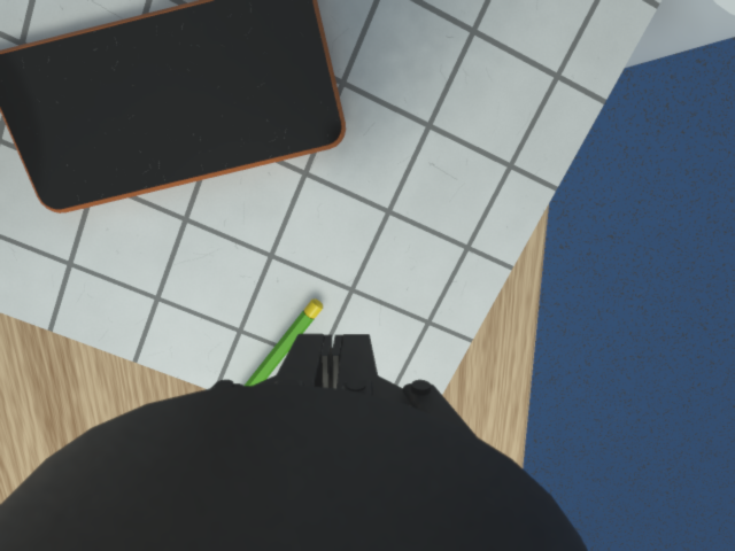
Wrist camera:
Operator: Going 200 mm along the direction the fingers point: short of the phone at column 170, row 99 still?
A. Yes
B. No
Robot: B.
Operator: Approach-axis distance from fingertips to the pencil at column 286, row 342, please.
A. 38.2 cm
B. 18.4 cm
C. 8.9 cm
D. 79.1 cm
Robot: C.
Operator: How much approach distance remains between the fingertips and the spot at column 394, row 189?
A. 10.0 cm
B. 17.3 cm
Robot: A.
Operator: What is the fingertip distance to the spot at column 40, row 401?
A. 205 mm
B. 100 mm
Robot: A.
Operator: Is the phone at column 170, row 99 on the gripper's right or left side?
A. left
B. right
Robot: A.
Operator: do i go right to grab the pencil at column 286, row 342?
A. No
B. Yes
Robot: A.
